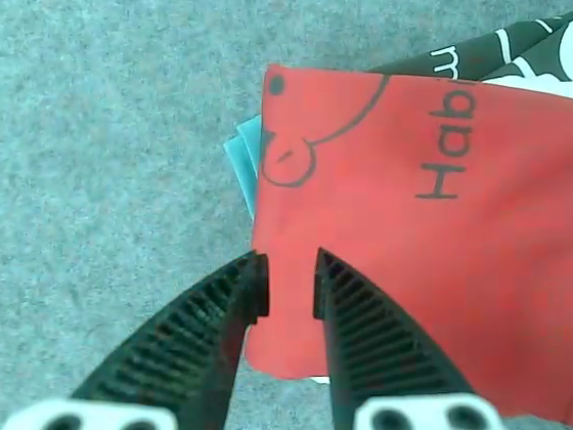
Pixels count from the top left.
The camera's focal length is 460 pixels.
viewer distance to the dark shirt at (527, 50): 0.234 meters.
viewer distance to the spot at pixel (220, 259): 0.268 meters.
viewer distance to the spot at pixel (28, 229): 0.271 meters.
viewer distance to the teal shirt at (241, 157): 0.253 meters.
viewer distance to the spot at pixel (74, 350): 0.275 meters.
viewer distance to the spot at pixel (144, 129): 0.265 meters.
